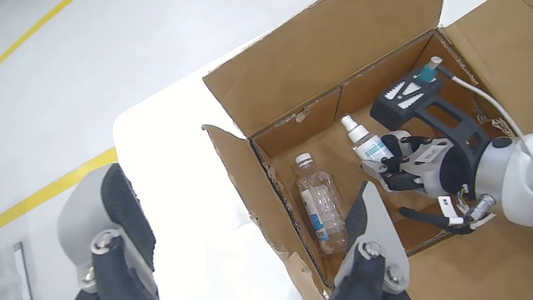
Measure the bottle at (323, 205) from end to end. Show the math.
Physical size ≈ 18.6 cm
Opposite edges: (304, 153), (340, 251)
Apparent size = √((340 − 304)² + (251 − 153)²) = 104 px
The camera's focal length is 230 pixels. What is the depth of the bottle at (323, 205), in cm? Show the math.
Distance from the camera = focal length × physical size / apparent size = 230 × 18.6 / 104 = 41.1 cm
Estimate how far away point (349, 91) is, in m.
0.359
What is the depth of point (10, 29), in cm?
188.7
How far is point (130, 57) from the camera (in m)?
1.440
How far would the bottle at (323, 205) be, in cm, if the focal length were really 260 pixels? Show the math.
Distance from the camera = focal length × physical size / apparent size = 260 × 18.6 / 104 = 46.5 cm
